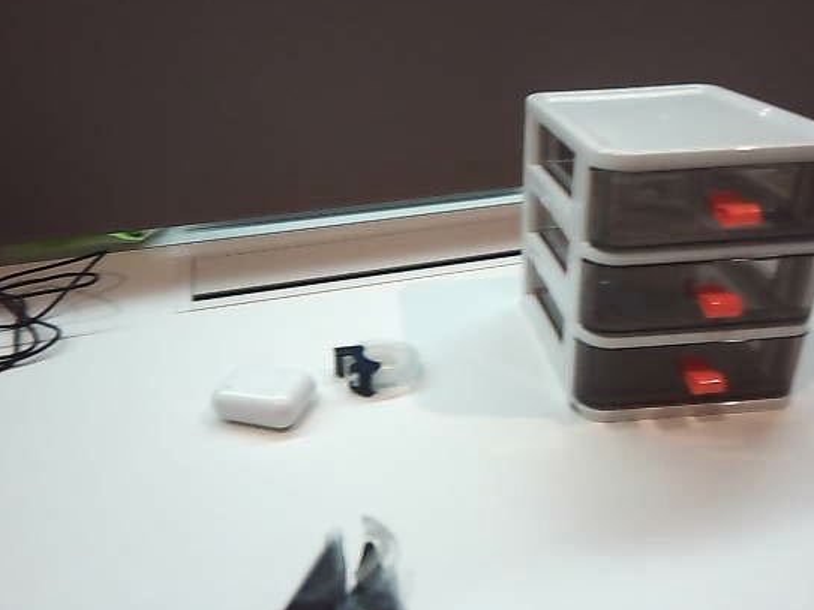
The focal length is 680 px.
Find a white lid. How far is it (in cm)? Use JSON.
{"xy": [670, 126], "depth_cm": 37.1}
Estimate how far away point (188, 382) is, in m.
0.451
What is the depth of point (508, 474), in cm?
36.1
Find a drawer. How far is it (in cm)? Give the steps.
Location: (754, 367)
Edges: (574, 376), (791, 370)
Span in pixels = √((791 − 574)² + (376 − 370)²) = 217 px
Actual span ≈ 11.9 cm
Distance = focal length × actual span / span in pixels = 680 × 11.9 / 217 = 37.3 cm
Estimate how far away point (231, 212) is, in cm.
66.0
